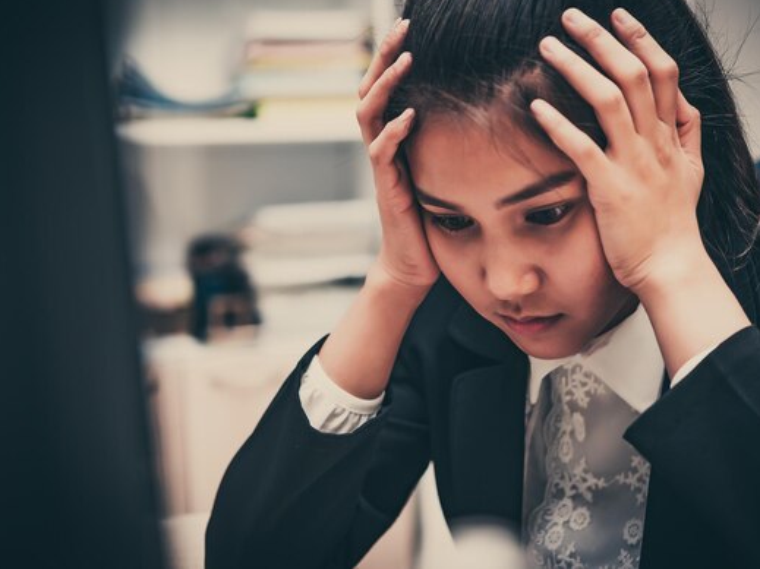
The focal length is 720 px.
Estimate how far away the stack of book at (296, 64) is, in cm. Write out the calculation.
Opposite edges: (240, 61), (369, 61)
Actual size ≈ 29.0 cm
Apparent size = 369 - 240 = 129 px
Depth = focal length · actual size / apparent size = 720 · 29.0 / 129 = 161.9 cm
